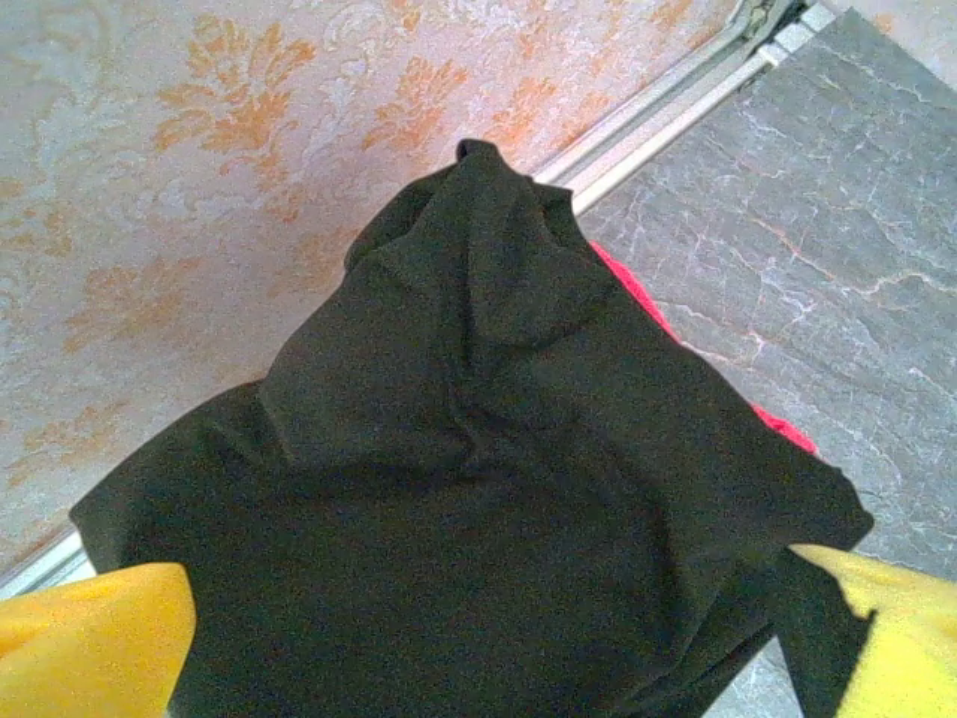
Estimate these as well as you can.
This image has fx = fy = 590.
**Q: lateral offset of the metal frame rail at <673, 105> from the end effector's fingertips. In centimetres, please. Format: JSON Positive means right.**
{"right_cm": 12.7}

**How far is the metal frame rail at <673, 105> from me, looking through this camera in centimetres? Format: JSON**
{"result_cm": 38.5}

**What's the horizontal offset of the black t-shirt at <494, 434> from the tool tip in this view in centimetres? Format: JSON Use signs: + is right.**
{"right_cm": 0.5}

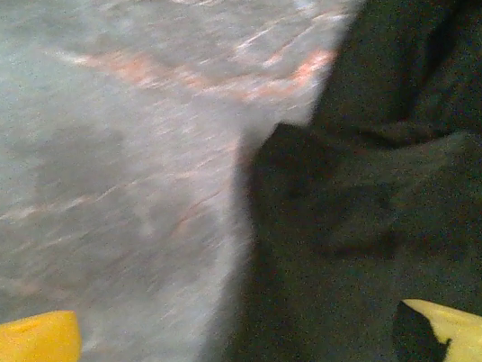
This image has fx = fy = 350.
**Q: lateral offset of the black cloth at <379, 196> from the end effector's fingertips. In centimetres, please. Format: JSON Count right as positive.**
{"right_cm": 6.2}

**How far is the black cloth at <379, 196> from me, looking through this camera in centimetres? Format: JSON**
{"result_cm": 15.2}

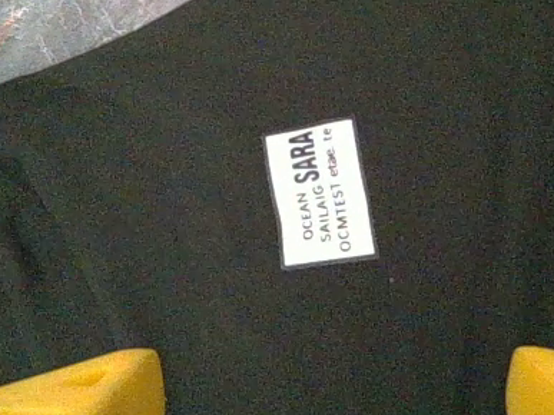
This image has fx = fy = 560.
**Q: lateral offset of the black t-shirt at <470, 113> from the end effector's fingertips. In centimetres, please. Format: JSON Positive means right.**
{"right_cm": 4.3}

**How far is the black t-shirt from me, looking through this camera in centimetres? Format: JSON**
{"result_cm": 17.7}

